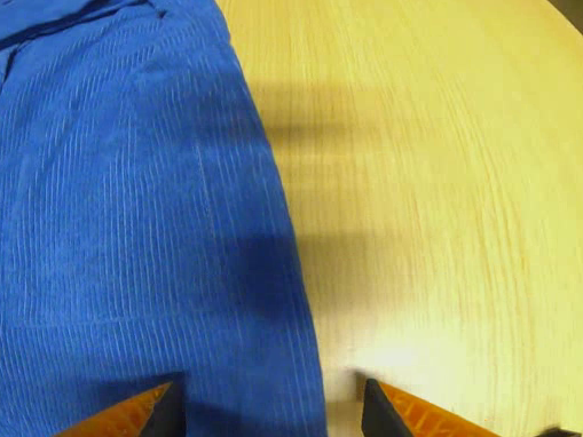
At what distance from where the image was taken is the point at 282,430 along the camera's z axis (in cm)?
12.9

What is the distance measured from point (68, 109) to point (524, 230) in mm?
269

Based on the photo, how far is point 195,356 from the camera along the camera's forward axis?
0.14 m

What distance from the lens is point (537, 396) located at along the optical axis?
5.31 inches

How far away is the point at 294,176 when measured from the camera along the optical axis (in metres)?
0.18

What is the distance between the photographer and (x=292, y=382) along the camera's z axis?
13.6 centimetres

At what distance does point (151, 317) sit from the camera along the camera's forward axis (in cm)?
14.1

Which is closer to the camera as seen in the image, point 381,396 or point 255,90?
point 381,396

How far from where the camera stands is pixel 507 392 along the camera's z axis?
0.14m

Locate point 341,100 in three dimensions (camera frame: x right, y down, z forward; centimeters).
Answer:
(2.9, -7.6, 19.6)

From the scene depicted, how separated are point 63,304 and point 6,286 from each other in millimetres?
41

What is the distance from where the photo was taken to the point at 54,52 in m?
0.20

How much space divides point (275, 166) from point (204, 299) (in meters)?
0.08

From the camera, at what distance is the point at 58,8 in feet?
0.68

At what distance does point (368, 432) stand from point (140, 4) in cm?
34.8

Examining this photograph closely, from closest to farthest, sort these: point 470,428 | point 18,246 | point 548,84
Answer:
1. point 470,428
2. point 18,246
3. point 548,84

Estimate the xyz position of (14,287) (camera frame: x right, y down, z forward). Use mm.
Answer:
(-139, 36, 142)

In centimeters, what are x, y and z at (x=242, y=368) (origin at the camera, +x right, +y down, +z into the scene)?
(-2.0, 6.9, 13.7)

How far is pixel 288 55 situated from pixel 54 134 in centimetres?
15.0

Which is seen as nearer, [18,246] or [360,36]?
[18,246]

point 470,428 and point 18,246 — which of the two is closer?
point 470,428

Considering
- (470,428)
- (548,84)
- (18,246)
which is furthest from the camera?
(548,84)

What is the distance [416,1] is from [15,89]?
1.061ft
